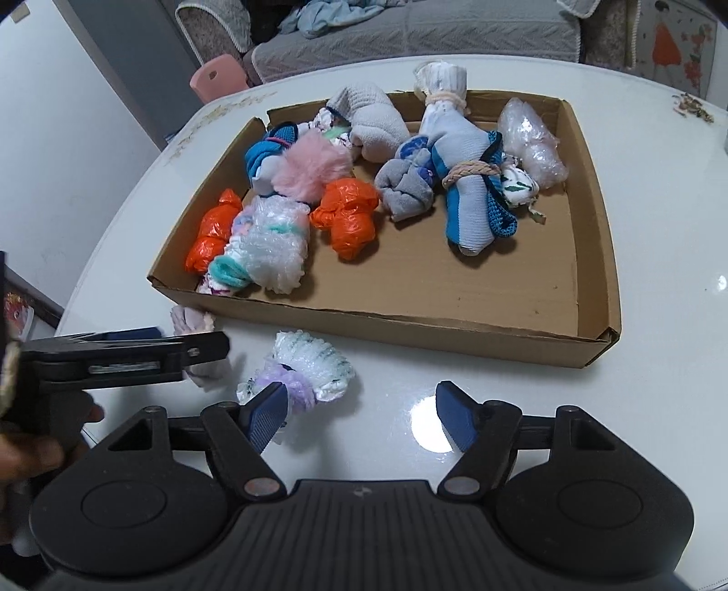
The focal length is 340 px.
Comparing how far the point at (414, 233) and the point at (199, 508) are from the camera, the nearer is the point at (199, 508).
The point at (186, 132) is at a depth of 49.9 cm.
Straight-line distance, the point at (429, 251) to the point at (397, 455): 13.3 cm.
As the crow flies, the point at (199, 508) to the point at (436, 111) is 28.1 cm.
The distance from the point at (549, 318) to the point at (414, 233) is 11.0 cm.
The distance from the camera to the point at (397, 455) is 17.6 cm.
In this image, the depth of the point at (549, 318) is roughly 18.2 cm.
